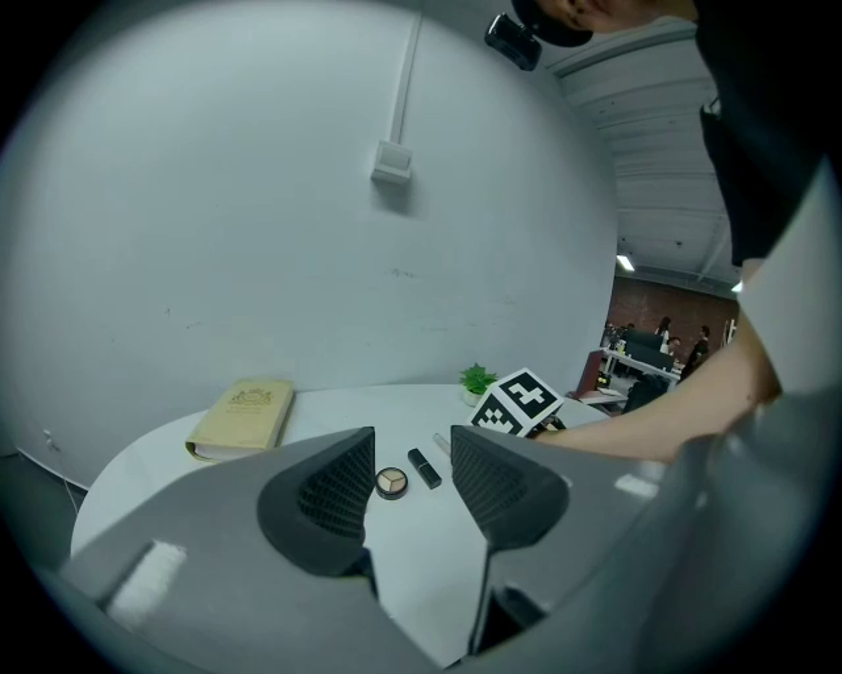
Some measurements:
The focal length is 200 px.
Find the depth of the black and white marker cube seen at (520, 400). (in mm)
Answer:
Estimated at 190mm.
